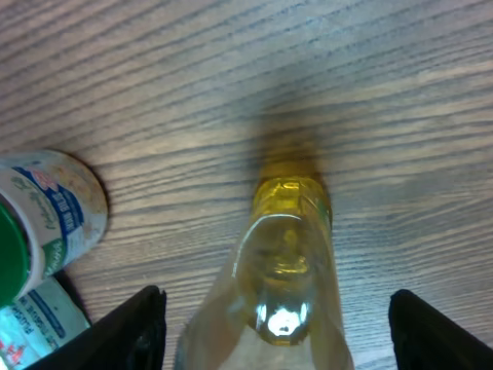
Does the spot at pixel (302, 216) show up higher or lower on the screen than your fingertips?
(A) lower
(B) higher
B
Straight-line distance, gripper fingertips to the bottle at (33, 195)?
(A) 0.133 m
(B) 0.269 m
A
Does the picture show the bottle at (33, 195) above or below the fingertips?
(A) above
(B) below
A
